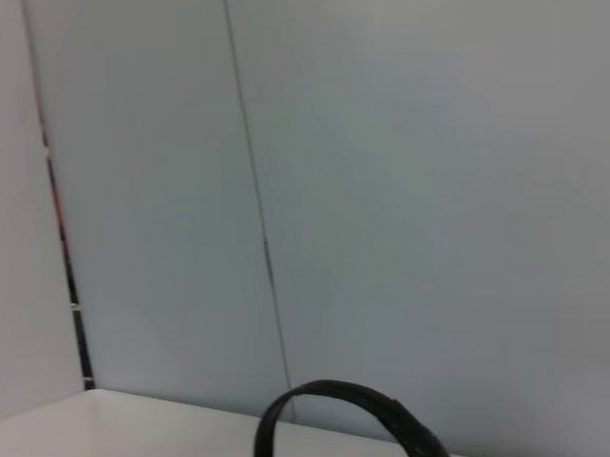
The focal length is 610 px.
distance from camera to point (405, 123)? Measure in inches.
21.3 inches
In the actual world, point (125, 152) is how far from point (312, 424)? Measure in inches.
16.1 inches
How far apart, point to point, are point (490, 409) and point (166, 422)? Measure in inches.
15.2 inches
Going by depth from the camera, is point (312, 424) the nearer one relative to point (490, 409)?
nope
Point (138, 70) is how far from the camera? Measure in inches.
29.6 inches
